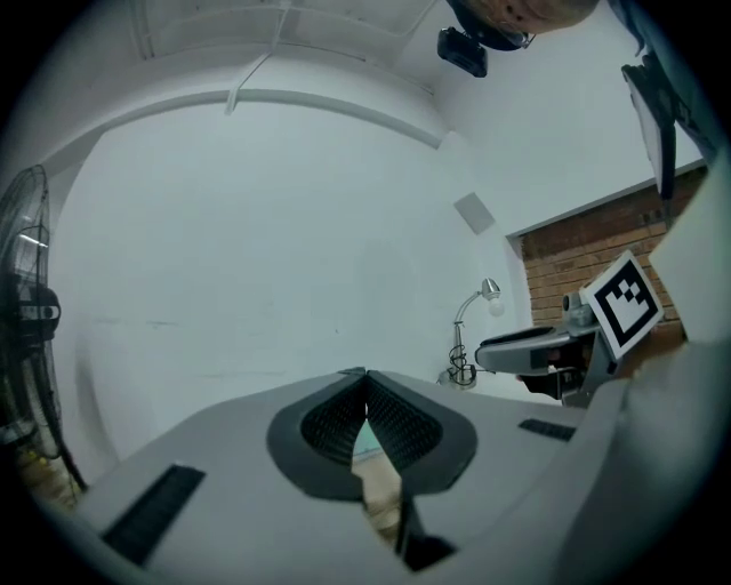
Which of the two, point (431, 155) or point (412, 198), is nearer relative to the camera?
point (412, 198)

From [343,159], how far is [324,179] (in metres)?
0.157

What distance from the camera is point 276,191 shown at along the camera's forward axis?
0.508 m

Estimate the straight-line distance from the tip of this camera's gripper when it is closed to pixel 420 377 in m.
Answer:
0.613

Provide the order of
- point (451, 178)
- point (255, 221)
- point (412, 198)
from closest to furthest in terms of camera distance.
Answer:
point (255, 221) < point (412, 198) < point (451, 178)

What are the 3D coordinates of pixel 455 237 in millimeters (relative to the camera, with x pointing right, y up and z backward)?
(462, 277, -811)

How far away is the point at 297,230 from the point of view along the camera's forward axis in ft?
1.704

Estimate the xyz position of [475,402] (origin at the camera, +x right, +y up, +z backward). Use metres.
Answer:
(0.050, -0.051, -0.063)

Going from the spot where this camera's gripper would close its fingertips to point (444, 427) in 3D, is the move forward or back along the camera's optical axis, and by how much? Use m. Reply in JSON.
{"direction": "back", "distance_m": 0.060}

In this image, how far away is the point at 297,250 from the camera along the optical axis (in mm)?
512

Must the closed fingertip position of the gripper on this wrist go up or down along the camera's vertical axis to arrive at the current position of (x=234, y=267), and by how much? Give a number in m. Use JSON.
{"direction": "up", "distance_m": 0.120}

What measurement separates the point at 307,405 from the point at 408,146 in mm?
1186

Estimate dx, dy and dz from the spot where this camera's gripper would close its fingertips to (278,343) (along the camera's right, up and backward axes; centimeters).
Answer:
(-25.9, -9.8, -34.4)

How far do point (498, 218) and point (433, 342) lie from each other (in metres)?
0.766

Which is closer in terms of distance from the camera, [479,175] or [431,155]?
[479,175]

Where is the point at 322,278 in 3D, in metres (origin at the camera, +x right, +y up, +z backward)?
(-0.134, 0.039, -0.530)

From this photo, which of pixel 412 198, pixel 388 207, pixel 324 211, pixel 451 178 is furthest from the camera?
pixel 451 178

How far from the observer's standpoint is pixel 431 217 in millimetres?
762

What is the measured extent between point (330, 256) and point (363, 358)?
35.0 centimetres

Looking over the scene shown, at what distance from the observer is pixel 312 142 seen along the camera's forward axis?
58.4 centimetres

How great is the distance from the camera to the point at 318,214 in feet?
1.814

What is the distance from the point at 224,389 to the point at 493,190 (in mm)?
1481

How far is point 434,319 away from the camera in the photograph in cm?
67.6

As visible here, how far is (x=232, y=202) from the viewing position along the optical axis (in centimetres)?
44.5

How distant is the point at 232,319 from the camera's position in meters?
0.414

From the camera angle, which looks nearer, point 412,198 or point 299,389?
point 299,389

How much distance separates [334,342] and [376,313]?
0.170 m
